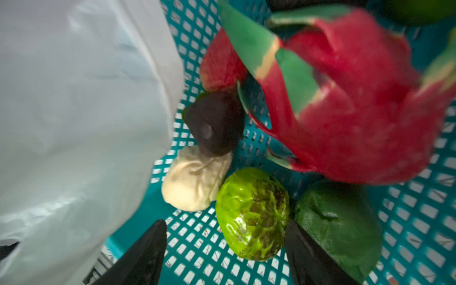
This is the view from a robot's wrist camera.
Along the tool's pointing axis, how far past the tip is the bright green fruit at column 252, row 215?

3.1 centimeters

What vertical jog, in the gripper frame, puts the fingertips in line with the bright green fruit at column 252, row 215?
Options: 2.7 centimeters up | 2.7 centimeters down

2.7 centimeters down

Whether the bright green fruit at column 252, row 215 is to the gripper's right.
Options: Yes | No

Yes

